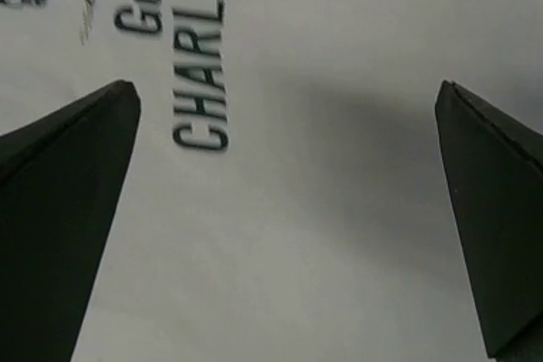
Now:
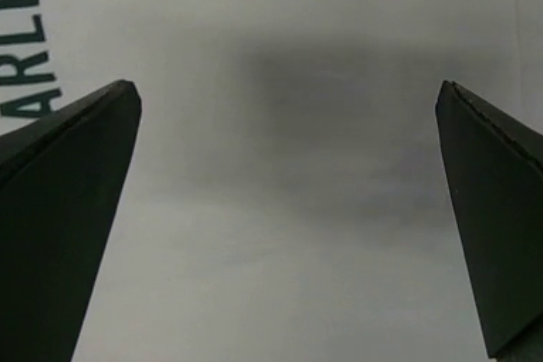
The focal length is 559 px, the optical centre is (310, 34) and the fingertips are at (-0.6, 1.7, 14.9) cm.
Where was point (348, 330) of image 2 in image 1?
out of view
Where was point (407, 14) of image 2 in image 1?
[538, 90]
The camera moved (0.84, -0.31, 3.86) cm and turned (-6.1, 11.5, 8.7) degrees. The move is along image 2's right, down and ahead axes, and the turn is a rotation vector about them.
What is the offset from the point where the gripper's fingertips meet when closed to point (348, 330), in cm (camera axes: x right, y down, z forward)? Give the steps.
Match in image 1: out of view, so can't triangulate
Estimated depth ~ 24.8 cm
Right of the camera ~ 1.7 cm
Down from the camera ~ 13.3 cm
From the fingertips = (right, down, depth) - fingertips = (1.7, 13.3, 24.8) - (-0.6, 1.7, 14.9) = (2.3, 11.6, 9.9) cm
If I closed now, would that point be between the fingertips? no
